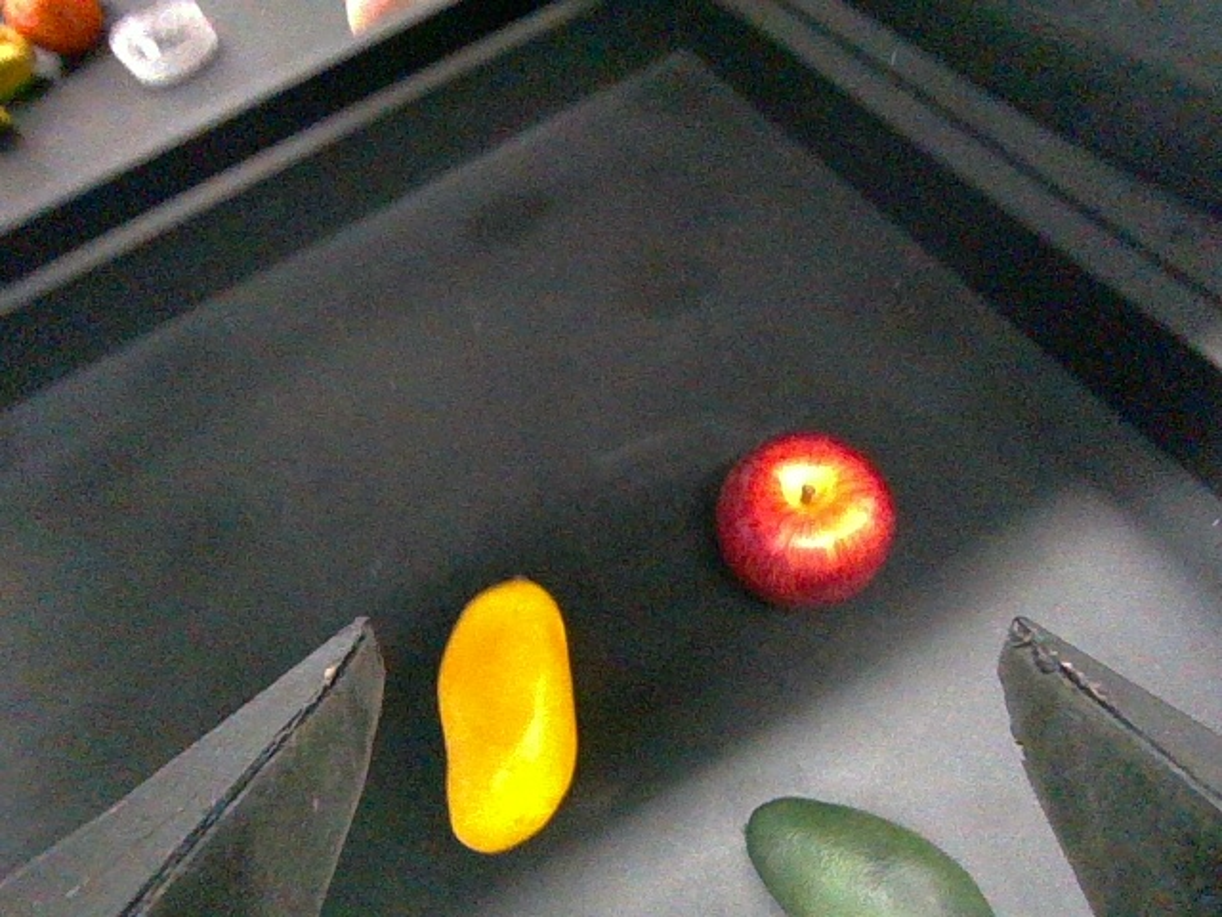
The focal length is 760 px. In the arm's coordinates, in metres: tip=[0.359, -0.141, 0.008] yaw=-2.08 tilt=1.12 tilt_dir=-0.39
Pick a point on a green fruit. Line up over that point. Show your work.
Green fruit: pixel (862, 862)
Going straight down, the gripper lands at: (774, 851)
Offset right in the picture ≈ 0.032 m
Offset up in the picture ≈ -0.006 m
Picture right, in the arm's axes = (cos(yaw), sin(yaw)) = (cos(-2.08), sin(-2.08)) = (-0.487, -0.873)
Picture up, in the arm's axes = (-sin(yaw), cos(yaw)) = (0.873, -0.487)
Move = offset right × picture right + offset up × picture up = 0.032 × (-0.487, -0.873) + (-0.006) × (0.873, -0.487) = (-0.021, -0.025) m
Target = tip + move = (0.359, -0.141) + (-0.021, -0.025) = (0.338, -0.166) m
Length of the move = √((-0.021)² + (-0.025)²) = 0.033 m
Lined up to begin with (within 0.02 m)? 0.033 ≥ 0.02, so no
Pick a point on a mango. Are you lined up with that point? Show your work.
Mango: pixel (506, 715)
Going straight down, the gripper lands at: (774, 851)
Offset right in the picture ≈ -0.109 m
Offset up in the picture ≈ 0.054 m
Picture right, in the arm's axes = (cos(yaw), sin(yaw)) = (cos(-2.08), sin(-2.08)) = (-0.487, -0.873)
Picture up, in the arm's axes = (-sin(yaw), cos(yaw)) = (0.873, -0.487)
Move = offset right × picture right + offset up × picture up = -0.109 × (-0.487, -0.873) + 0.054 × (0.873, -0.487) = (0.100, 0.069) m
Target = tip + move = (0.359, -0.141) + (0.100, 0.069) = (0.459, -0.072) m
Length of the move = √(0.100² + 0.069²) = 0.121 m
Lined up (within 0.02 m)? 0.121 ≥ 0.02, so no
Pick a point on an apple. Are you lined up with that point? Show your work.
Apple: pixel (806, 520)
Going straight down, the gripper lands at: (774, 851)
Offset right in the picture ≈ 0.029 m
Offset up in the picture ≈ 0.125 m
Picture right, in the arm's axes = (cos(yaw), sin(yaw)) = (cos(-2.08), sin(-2.08)) = (-0.487, -0.873)
Picture up, in the arm's axes = (-sin(yaw), cos(yaw)) = (0.873, -0.487)
Move = offset right × picture right + offset up × picture up = 0.029 × (-0.487, -0.873) + 0.125 × (0.873, -0.487) = (0.095, -0.086) m
Target = tip + move = (0.359, -0.141) + (0.095, -0.086) = (0.454, -0.227) m
Length of the move = √(0.095² + (-0.086)²) = 0.128 m
Lined up (within 0.02 m)? 0.128 ≥ 0.02, so no
